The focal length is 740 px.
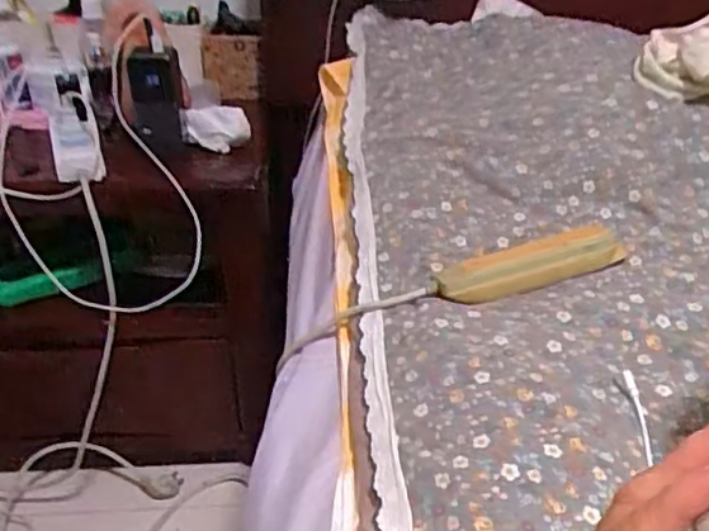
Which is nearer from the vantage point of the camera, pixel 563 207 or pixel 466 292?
pixel 466 292

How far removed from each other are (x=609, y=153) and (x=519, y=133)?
0.10 meters

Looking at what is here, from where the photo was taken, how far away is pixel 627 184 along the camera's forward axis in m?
0.75

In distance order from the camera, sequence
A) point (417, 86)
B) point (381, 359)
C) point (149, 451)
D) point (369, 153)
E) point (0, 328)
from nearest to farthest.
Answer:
point (381, 359) < point (369, 153) < point (417, 86) < point (0, 328) < point (149, 451)

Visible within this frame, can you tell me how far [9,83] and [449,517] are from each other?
984 mm

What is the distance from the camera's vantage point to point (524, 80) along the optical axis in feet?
2.92

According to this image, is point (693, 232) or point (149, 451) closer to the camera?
point (693, 232)

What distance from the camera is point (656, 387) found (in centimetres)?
54.5

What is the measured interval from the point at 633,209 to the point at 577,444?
0.35 metres

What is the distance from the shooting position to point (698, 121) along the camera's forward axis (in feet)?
2.56

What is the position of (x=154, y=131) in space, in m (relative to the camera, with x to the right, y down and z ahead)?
(-0.255, -0.171, 0.977)

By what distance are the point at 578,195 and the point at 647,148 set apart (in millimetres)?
94

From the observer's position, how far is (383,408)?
0.55 m

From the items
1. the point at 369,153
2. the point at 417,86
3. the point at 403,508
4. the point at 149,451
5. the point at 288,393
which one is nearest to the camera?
the point at 403,508

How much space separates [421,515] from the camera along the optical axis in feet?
1.50

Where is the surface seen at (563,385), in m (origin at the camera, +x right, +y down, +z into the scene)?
(0.155, 0.089, 0.531)

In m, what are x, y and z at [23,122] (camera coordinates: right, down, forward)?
(-0.480, -0.207, 1.127)

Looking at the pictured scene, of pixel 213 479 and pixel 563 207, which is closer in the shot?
pixel 563 207

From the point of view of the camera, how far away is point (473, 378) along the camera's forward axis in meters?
0.54

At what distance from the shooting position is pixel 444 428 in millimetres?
511

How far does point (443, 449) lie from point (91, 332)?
0.74m

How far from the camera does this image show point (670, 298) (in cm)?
63.3

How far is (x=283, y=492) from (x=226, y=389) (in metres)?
0.49
